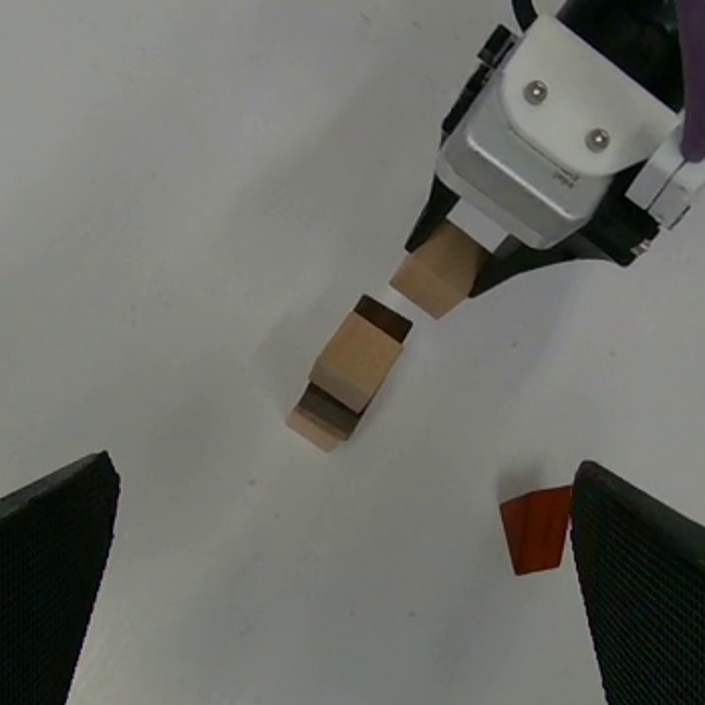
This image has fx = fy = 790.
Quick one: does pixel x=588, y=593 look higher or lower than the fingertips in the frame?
lower

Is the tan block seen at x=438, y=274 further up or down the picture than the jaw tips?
up

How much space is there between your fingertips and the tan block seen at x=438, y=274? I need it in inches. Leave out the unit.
8.6

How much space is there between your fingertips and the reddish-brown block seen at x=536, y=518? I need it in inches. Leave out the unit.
12.0

